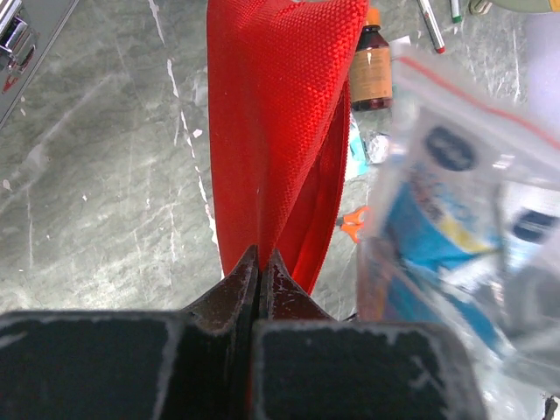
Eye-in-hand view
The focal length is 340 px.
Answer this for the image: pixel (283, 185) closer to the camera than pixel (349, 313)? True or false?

true

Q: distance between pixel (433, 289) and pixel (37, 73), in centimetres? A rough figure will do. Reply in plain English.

approx 28 centimetres

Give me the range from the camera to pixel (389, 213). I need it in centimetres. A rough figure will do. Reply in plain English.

I'd say 10 centimetres.

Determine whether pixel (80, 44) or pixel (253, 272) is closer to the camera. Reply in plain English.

The closer one is pixel (253, 272).

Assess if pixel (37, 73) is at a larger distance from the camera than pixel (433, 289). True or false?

true

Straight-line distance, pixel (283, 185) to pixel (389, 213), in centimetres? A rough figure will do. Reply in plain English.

approx 4 centimetres

